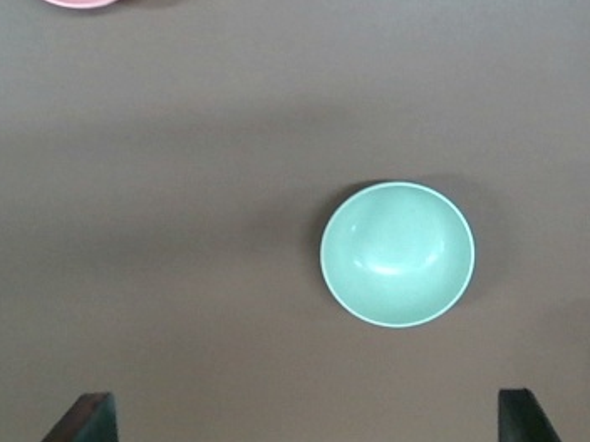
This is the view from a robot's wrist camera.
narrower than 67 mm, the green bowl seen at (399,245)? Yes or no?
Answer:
No
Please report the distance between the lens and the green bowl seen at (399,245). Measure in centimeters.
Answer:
62
